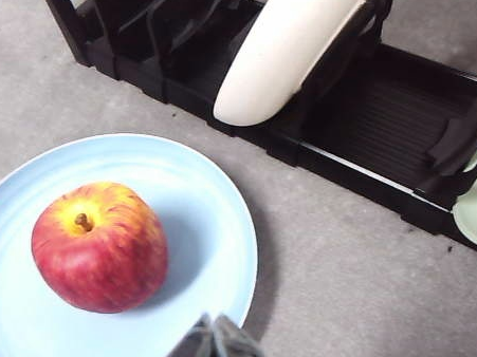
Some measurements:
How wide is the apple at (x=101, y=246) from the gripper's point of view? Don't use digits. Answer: sixty-eight millimetres
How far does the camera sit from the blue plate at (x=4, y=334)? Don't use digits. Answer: two hundred ninety-six millimetres
